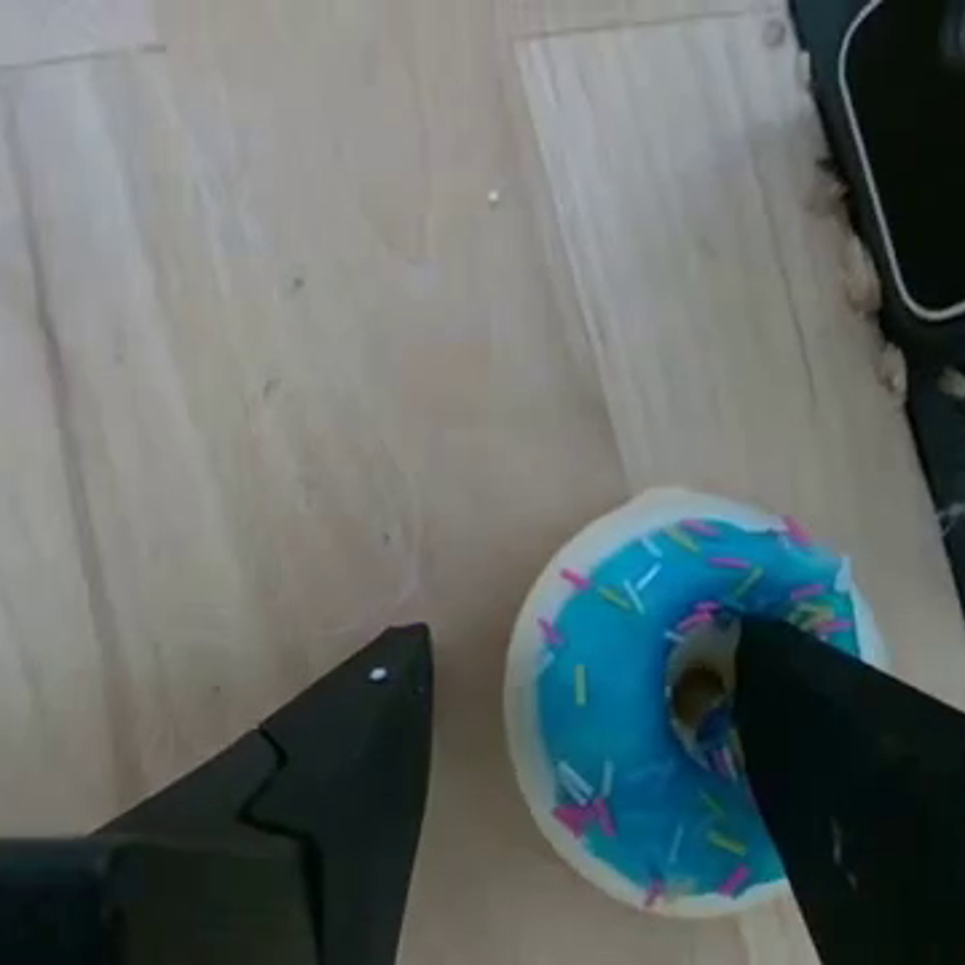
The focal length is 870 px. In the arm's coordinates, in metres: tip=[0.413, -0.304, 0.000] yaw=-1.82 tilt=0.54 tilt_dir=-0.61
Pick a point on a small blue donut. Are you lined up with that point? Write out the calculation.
Small blue donut: pixel (690, 700)
Going straight down, the gripper lands at: (574, 642)
Gap right in the picture ≈ 0.012 m
Gap up in the picture ≈ -0.007 m
Picture right, in the arm's axes = (cos(yaw), sin(yaw)) = (cos(-1.82), sin(-1.82)) = (-0.247, -0.969)
Picture up, in the arm's axes = (-sin(yaw), cos(yaw)) = (0.969, -0.247)
Move = gap right × picture right + gap up × picture up = 0.012 × (-0.247, -0.969) + (-0.007) × (0.969, -0.247) = (-0.010, -0.010) m
New position = tip + move = (0.413, -0.304) + (-0.010, -0.010) = (0.403, -0.314) m
Length of the move = √((-0.010)² + (-0.010)²) = 0.014 m
Lined up (within 0.02 m)? 0.014 < 0.02, so yes
